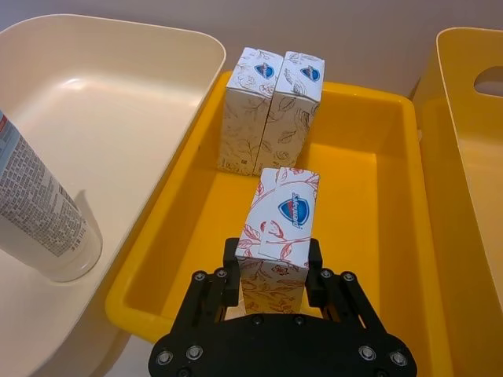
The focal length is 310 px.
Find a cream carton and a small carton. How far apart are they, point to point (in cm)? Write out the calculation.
Cream carton: at (273, 247), depth ≈ 15.1 cm
Small carton: at (297, 92), depth ≈ 22.6 cm
Gap across the image ≈ 10.2 cm
Depth gap = 22.6 − 15.1 = 7.5 cm
Total distance = √(gap across the image² + depth gap²) = √(10.2² + 7.5²) = 12.7 cm
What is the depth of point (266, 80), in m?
0.237
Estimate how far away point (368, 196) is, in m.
0.296
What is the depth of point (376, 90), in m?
0.285
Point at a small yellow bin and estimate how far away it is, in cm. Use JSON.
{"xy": [371, 229], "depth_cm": 27.4}
